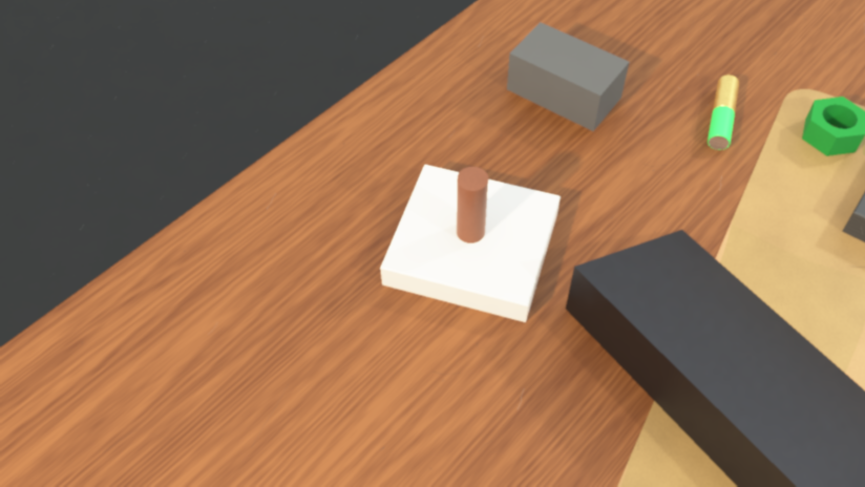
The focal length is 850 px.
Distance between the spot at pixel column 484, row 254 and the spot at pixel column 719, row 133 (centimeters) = 13.7 cm
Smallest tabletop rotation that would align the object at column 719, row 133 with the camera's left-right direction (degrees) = 72 degrees
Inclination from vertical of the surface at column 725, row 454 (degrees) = 0 degrees
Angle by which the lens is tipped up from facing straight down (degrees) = 36 degrees
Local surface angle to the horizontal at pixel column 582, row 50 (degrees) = 0 degrees
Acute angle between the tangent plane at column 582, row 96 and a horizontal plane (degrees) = 90 degrees
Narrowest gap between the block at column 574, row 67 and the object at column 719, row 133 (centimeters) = 4.6 cm
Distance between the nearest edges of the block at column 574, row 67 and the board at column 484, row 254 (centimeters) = 5.7 cm
